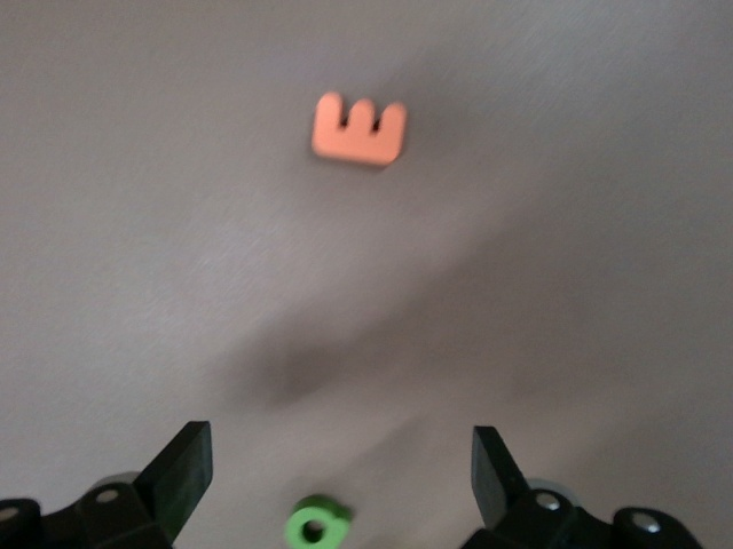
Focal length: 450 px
Estimate the camera's range to the spot at pixel (282, 514). Don't use digits.
Answer:
Twenty centimetres.
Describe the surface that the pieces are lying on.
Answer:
a plain, greyish flat surface
Kindly provide the distance between the spot at pixel (443, 141) and the spot at pixel (44, 342). Don't use digits.
Answer:
Nineteen centimetres.
does the spot at pixel (448, 88) sit further than 8 centimetres away from the lens
True or false?
Answer:
True.
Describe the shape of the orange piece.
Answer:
three rounded prongs joined by a bar
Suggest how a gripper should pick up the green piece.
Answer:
pinch its outer sides gently
Any idea how far the small green letter seen at (317, 525) is from the spot at pixel (333, 344)? Don't use digits.
Answer:
Nine centimetres.
